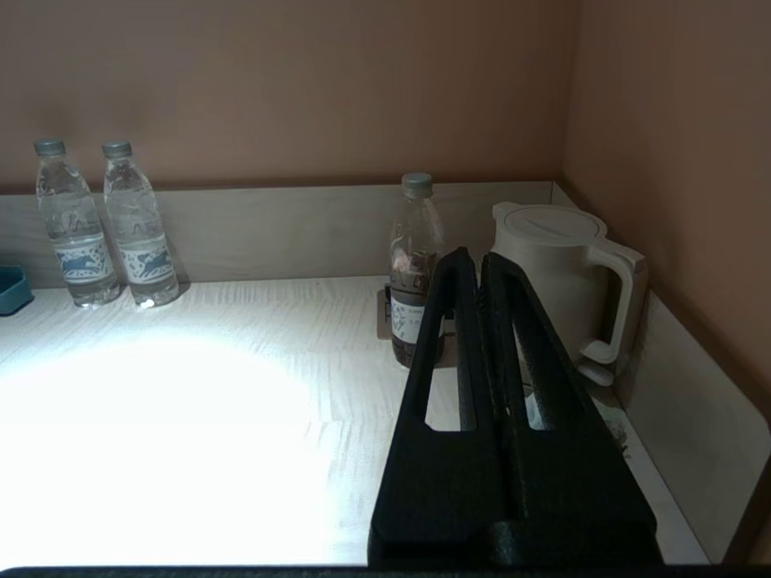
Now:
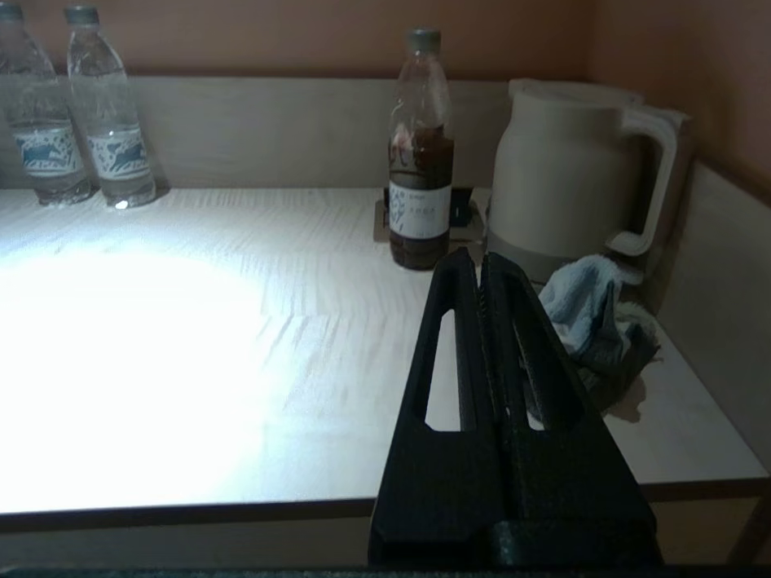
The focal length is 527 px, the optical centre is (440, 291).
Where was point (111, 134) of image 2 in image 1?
[141, 246]
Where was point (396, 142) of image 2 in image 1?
[396, 265]
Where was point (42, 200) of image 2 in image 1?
[77, 301]
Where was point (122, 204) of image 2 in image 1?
[149, 302]
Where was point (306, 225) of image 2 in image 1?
[317, 321]
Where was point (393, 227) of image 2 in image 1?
[395, 332]
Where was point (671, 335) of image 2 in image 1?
[637, 431]
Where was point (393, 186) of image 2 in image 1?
[394, 300]
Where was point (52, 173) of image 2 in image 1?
[87, 279]
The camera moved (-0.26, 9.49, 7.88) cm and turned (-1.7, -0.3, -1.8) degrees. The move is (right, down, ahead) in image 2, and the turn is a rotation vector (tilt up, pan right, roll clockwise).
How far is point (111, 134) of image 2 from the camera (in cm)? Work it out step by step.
Match in image 1: (141, 246)
Lens distortion: small
With the camera's turn undone = (141, 246) rotated by (1.7, 0.3, 1.8) degrees = (145, 221)
Parallax in y = 221 − 134 = 87 px
Pixels from centre = 221 − 291 = -70 px
Depth = (focal length × move down − pixels from centre × move ahead) ÷ parallax = (527 × 9.49 − (-70) × 7.88) ÷ 87 = (5001.23 − (-551.6)) ÷ 87 = 5552.83 ÷ 87 = 63.8 cm
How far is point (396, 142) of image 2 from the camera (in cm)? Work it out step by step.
Match in image 1: (396, 265)
Lens distortion: small
With the camera's turn undone = (396, 265) rotated by (1.7, 0.3, 1.8) degrees = (400, 248)
Parallax in y = 248 − 142 = 106 px
Pixels from centre = 248 − 291 = -43 px
Depth = (focal length × move down − pixels from centre × move ahead) ÷ parallax = (527 × 9.49 − (-43) × 7.88) ÷ 106 = (5001.23 − (-338.84)) ÷ 106 = 5340.07 ÷ 106 = 50.4 cm
